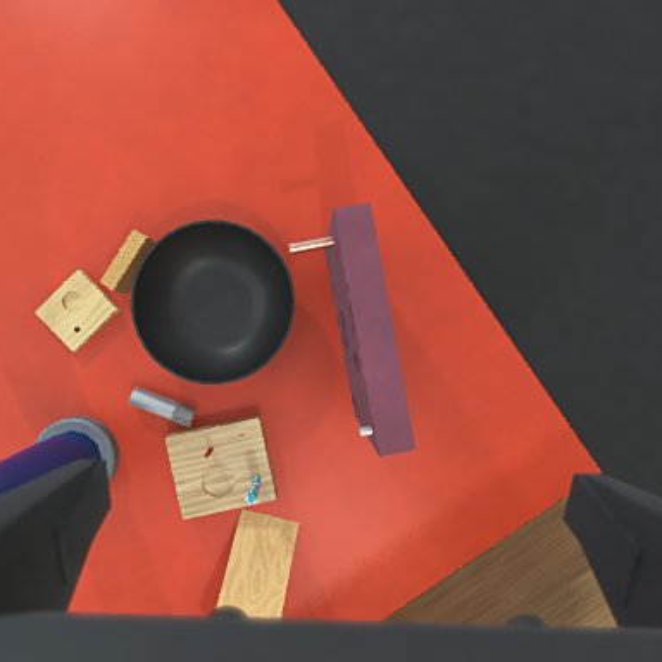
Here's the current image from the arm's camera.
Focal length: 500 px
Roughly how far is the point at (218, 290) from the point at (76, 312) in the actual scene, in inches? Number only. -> 6.1
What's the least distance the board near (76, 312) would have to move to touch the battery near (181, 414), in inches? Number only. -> 2.9
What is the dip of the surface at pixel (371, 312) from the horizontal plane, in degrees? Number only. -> 0
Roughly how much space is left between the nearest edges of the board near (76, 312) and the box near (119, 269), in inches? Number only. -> 0.6
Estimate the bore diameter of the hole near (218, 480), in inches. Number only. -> 1.4
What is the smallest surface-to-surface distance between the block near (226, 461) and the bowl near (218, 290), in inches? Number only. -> 1.9
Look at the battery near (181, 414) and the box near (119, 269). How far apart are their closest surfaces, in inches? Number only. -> 4.0
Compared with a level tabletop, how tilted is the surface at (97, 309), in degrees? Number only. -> 0
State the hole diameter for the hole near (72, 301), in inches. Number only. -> 0.9
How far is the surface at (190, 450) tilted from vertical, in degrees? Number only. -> 90
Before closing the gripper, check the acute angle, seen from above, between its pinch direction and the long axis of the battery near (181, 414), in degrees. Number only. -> 19
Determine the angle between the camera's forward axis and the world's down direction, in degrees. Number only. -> 3
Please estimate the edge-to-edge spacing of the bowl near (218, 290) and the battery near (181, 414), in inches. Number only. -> 1.7
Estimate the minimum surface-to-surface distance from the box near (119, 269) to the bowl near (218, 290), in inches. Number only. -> 0.3
